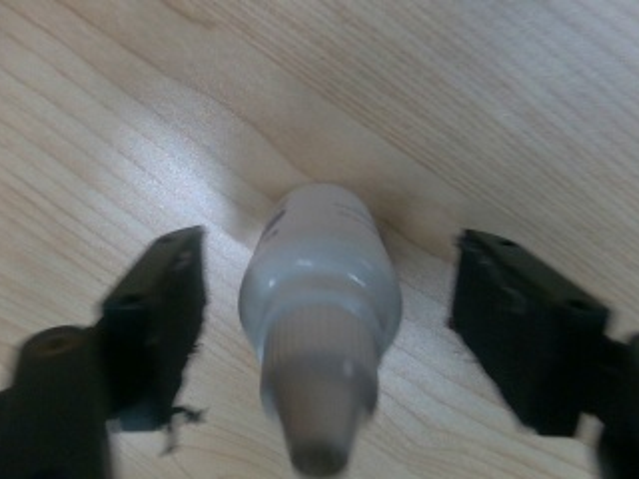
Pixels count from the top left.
The depth of the surface at (430, 38) minus the depth of the surface at (542, 368) comes out to 0.042 m.
Of the surface at (144, 390) and the surface at (102, 136), the one sitting further away is the surface at (102, 136).
The distance from the camera to the surface at (242, 250) comes out to 0.131 m.
The camera sees the surface at (238, 326) at a depth of 0.139 m.
Looking through the camera, the surface at (224, 40) is about 0.112 m away.
